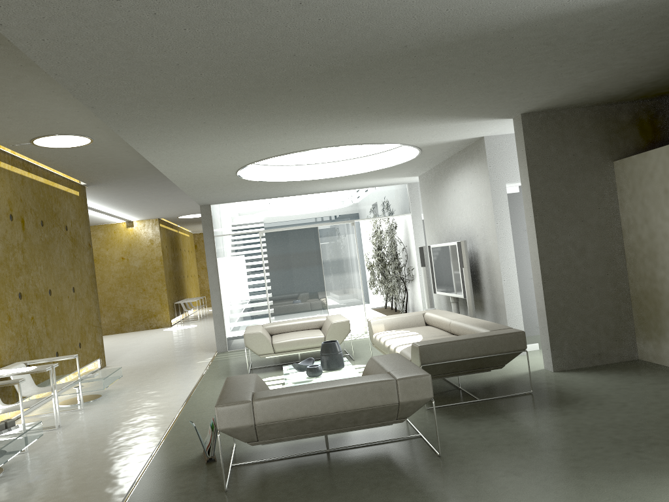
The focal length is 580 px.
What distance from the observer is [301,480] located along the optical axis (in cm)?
385

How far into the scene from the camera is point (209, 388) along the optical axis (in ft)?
24.0

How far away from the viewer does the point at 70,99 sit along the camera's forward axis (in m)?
5.67

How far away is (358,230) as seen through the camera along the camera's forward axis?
673 inches

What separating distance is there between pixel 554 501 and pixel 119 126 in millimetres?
4042

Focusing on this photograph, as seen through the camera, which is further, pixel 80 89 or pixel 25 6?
pixel 80 89

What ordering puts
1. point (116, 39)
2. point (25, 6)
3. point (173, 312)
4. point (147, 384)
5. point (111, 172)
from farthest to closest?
point (173, 312) > point (111, 172) > point (147, 384) > point (116, 39) > point (25, 6)

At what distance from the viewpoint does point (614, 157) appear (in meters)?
6.13

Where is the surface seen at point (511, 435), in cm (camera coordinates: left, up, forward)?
(-129, -135, 424)

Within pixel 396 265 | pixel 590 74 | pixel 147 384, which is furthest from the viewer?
pixel 396 265

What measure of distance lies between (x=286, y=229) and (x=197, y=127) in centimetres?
573

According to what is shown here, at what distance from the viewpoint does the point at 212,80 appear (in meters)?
3.81

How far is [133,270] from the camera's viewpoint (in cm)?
1734

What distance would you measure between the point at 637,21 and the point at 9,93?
5.16 m

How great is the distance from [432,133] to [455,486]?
4.11 meters

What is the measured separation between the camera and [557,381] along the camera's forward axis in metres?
5.60

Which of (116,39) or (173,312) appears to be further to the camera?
(173,312)

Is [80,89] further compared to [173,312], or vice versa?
[173,312]

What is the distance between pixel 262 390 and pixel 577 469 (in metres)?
2.24

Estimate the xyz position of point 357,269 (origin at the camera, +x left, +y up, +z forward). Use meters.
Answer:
(-0.42, -0.35, 10.83)

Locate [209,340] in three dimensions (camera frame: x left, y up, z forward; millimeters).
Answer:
(2744, -1956, 12709)

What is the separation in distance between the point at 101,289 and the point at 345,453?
580 inches

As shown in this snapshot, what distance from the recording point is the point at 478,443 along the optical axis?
4.15 metres
